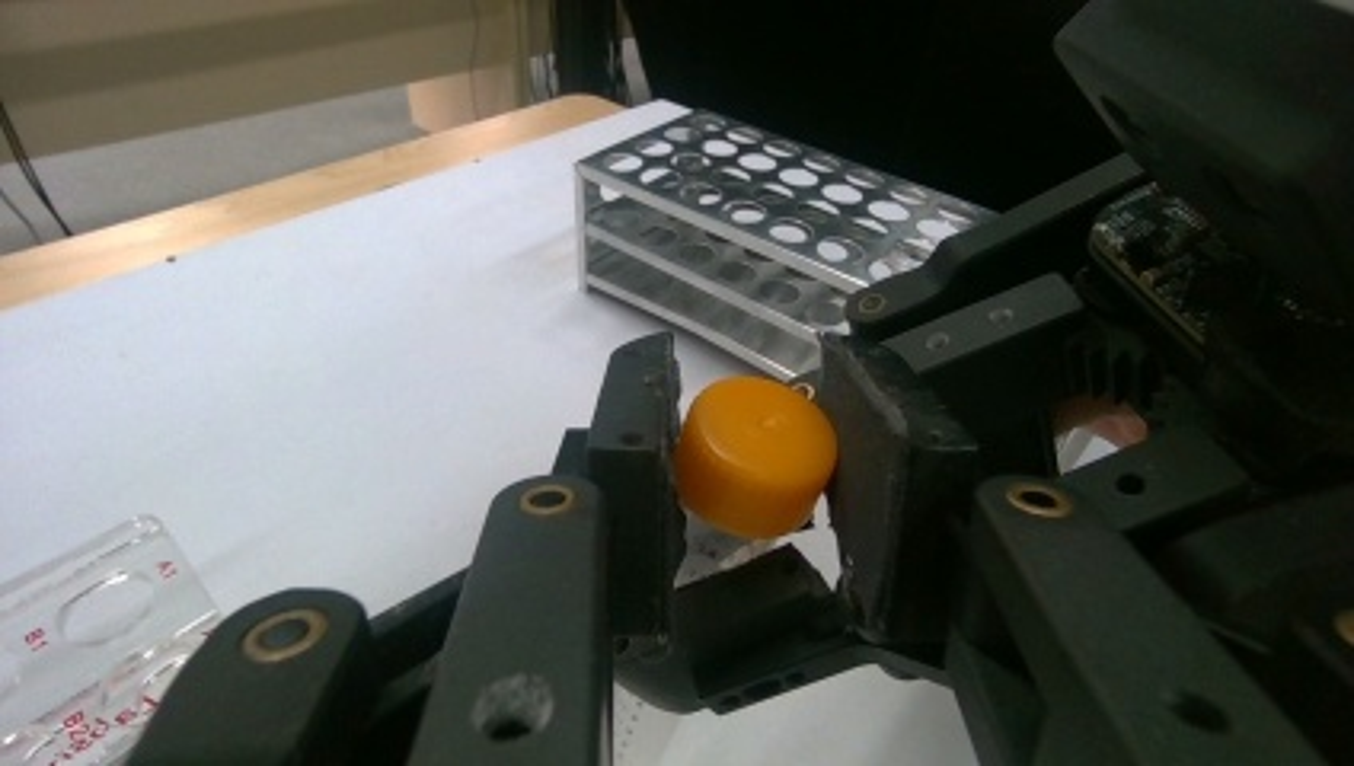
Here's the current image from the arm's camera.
depth from camera for the orange cap
I need it in millimeters. Number only. Answer: 88
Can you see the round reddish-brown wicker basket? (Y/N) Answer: N.
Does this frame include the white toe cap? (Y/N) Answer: N.
